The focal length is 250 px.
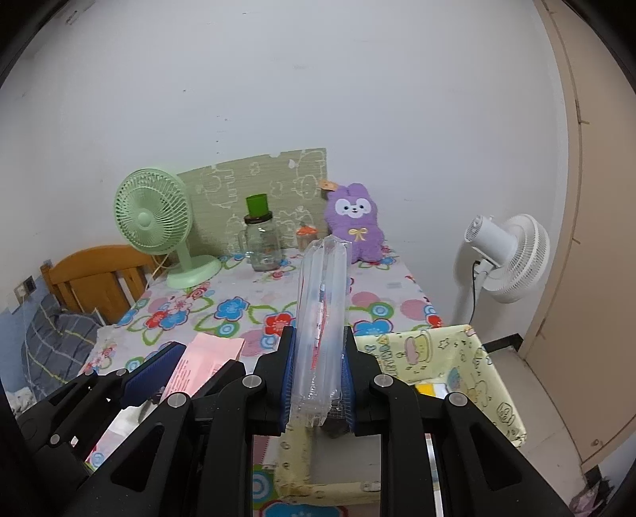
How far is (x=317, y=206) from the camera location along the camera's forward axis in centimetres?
68.2

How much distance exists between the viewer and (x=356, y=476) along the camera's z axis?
0.181 m

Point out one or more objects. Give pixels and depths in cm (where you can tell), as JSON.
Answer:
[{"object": "clear inflated plastic pack", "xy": [320, 318]}, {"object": "white floor fan", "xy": [505, 255], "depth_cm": 54.9}, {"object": "yellow cartoon-print fabric bin", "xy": [473, 366], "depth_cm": 20.2}, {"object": "purple plush bunny", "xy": [356, 223], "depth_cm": 57.9}]

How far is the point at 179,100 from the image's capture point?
49.8 centimetres

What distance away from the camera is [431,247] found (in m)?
0.745

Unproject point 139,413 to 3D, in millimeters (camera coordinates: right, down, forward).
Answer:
(-251, 199, 236)

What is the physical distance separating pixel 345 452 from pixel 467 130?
2.778 ft

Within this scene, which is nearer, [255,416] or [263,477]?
[255,416]

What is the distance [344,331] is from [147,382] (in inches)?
4.46

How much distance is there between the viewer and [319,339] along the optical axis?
103 mm

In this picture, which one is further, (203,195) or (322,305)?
(203,195)

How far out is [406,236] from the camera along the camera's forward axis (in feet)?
2.385

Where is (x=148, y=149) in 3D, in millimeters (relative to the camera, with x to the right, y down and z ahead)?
(-521, -383, 557)

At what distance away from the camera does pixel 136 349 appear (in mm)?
375

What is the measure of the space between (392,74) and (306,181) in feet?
1.356

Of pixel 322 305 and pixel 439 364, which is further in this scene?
pixel 439 364

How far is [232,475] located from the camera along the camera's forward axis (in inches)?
1.57

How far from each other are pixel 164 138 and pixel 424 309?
32.12 inches
